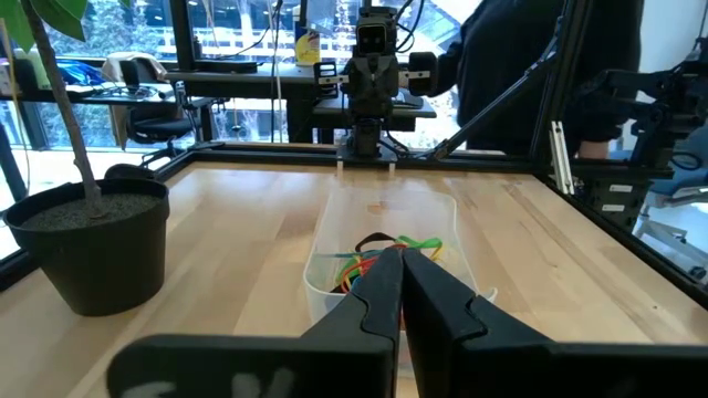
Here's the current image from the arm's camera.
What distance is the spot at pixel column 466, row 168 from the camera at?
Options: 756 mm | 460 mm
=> 756 mm
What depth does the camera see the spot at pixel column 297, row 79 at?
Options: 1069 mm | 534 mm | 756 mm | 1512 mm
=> 1069 mm
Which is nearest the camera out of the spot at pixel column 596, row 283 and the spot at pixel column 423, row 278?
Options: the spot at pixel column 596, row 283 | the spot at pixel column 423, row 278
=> the spot at pixel column 423, row 278
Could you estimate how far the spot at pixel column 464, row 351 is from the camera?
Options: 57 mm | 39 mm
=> 57 mm
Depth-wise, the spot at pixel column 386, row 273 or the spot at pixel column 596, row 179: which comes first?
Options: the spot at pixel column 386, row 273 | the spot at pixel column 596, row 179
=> the spot at pixel column 386, row 273
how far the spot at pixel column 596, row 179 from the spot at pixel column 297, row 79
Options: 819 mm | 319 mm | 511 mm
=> 819 mm
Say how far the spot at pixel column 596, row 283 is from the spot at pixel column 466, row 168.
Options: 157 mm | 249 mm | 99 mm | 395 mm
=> 395 mm
